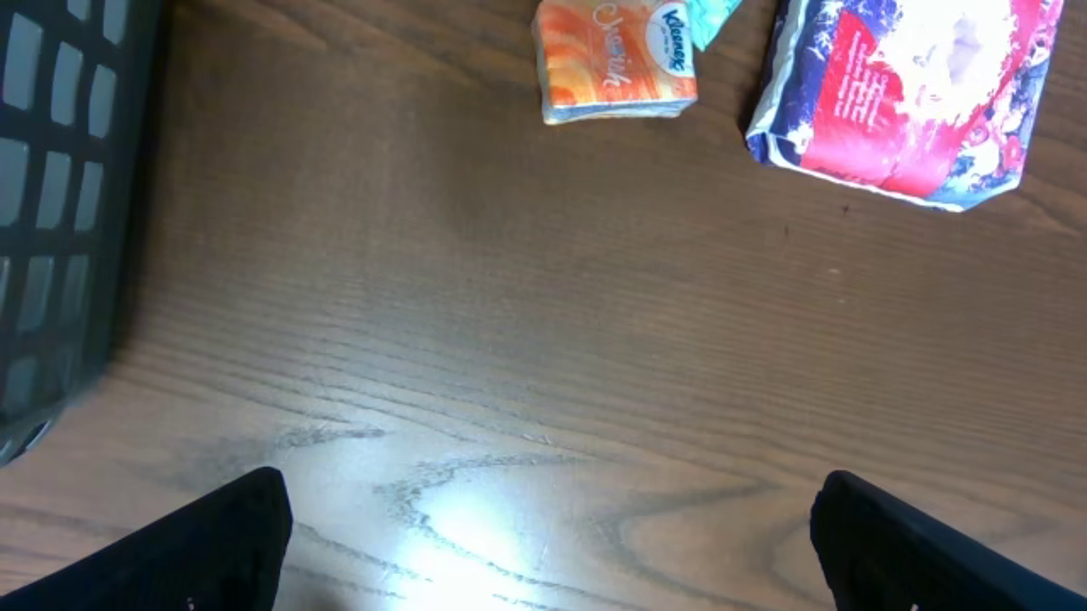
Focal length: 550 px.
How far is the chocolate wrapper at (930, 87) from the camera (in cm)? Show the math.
Actual size: about 13.1 cm
Edges: (771, 50), (1035, 113)
Size in the image = sqrt((1035 - 771)^2 + (113 - 50)^2) = 271 px
Depth = focal length * actual size / size in the image = 550 * 13.1 / 271 = 26.6 cm
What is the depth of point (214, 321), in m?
0.27
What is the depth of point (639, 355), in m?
0.30
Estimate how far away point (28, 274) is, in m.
0.18
